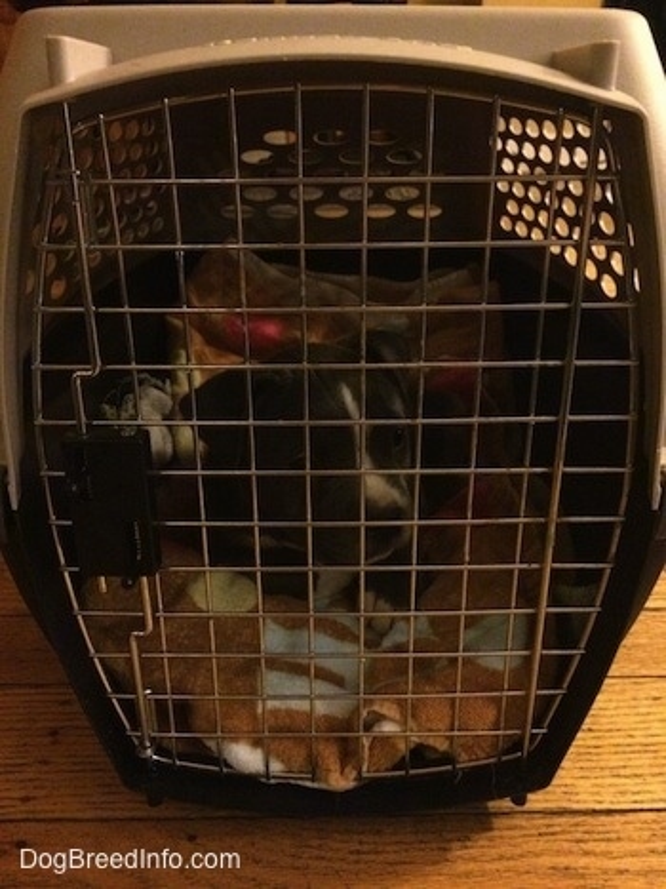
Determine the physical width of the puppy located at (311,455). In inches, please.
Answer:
5.6 in
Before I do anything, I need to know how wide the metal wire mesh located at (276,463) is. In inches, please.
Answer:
13.1 in
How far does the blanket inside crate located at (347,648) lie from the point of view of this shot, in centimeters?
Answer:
92.3 cm
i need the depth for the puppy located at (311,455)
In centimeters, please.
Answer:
87.2 cm
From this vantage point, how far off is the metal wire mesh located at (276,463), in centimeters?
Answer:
88.2 cm
